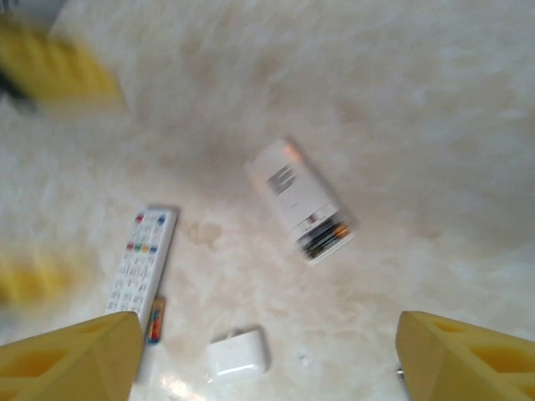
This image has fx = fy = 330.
**Question:** I'd like to know the width of the white cover at (238, 355).
**Answer:** Approximately 0.036 metres

**Question:** which of the button-side-up remote at (140, 266) and the white cover at (238, 355) does the camera see from farther away
**Answer:** The button-side-up remote

**Question:** Any idea how far the white cover at (238, 355) is from the button-side-up remote at (140, 266)?
**Answer:** Approximately 0.137 metres

